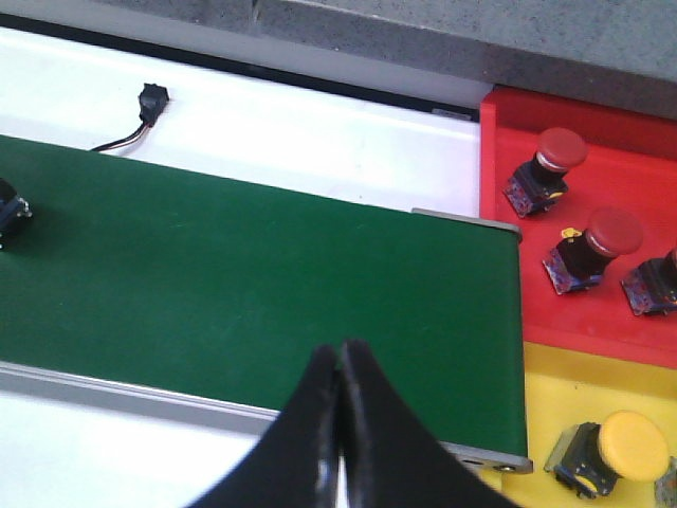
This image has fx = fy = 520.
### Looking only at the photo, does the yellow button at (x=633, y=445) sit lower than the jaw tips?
yes

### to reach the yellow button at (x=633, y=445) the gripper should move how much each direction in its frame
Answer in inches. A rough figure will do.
6 inches right; 5 inches down; 5 inches forward

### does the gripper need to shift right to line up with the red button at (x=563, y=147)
yes

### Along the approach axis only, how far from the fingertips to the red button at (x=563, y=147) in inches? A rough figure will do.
around 12 inches

